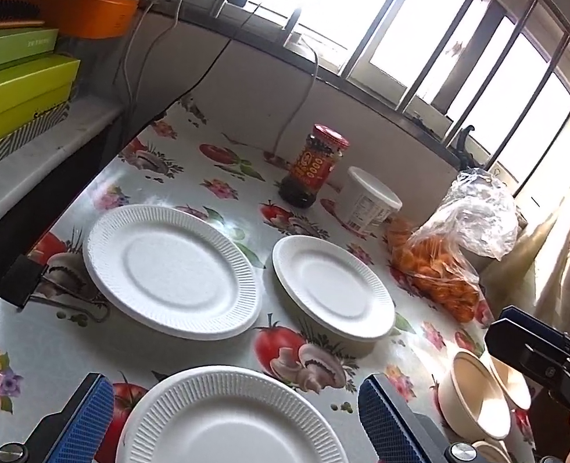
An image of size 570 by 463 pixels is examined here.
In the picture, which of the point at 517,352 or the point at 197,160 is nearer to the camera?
the point at 517,352

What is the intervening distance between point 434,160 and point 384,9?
0.351 meters

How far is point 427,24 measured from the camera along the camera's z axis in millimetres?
681

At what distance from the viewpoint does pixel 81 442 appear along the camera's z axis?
0.231 feet

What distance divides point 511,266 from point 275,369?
0.844 m

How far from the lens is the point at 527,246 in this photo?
80.9 cm

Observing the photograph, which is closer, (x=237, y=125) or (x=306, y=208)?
(x=306, y=208)

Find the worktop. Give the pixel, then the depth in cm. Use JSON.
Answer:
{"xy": [50, 376], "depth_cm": 18.6}

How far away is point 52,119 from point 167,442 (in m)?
0.475

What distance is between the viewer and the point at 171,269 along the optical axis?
32.4 centimetres

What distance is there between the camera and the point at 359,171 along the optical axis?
0.663 m

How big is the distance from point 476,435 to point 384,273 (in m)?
0.315

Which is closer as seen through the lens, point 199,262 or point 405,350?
point 199,262

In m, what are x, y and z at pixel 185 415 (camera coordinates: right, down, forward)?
(-0.066, 0.125, 0.215)

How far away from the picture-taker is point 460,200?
1.896 ft

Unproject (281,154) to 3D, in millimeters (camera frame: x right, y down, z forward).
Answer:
(-5, -165, 750)

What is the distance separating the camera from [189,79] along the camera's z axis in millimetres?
637

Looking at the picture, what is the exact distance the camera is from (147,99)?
64.3 centimetres
